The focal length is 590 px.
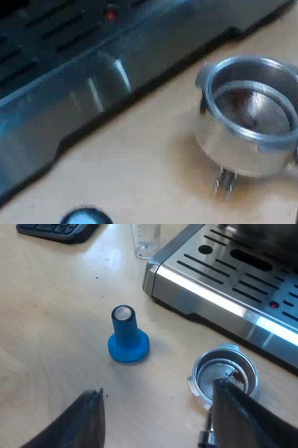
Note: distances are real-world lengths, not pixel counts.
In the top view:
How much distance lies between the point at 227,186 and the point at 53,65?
123mm

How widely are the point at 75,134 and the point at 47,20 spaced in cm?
7.4

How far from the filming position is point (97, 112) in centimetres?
35.4

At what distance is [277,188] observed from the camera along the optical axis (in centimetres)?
35.4

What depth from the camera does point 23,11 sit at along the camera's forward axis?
37.4cm

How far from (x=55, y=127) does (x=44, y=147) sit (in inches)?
0.52

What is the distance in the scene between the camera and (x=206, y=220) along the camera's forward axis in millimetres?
338

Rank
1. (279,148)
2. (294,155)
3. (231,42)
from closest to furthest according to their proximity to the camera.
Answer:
(279,148), (294,155), (231,42)

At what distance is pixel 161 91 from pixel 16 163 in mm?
125

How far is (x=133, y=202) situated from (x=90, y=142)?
0.171ft

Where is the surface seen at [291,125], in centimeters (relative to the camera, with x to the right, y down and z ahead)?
(7.6, 0.7, 32.7)

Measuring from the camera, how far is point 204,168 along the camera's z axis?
36.3cm

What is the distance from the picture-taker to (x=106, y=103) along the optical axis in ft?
1.17

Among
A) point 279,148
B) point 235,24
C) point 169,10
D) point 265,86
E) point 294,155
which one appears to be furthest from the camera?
point 235,24

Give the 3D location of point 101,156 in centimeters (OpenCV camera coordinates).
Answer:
(-2.9, 2.8, 36.7)

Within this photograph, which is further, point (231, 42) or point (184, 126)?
point (231, 42)

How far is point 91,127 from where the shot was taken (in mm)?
383

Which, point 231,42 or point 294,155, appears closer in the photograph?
point 294,155

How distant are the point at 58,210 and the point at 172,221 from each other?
0.07 metres

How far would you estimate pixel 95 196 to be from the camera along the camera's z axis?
0.35m

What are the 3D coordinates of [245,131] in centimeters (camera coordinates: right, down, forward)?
(4.7, 0.9, 29.7)

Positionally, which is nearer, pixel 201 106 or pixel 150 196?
pixel 201 106

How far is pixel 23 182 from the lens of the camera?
13.81 inches
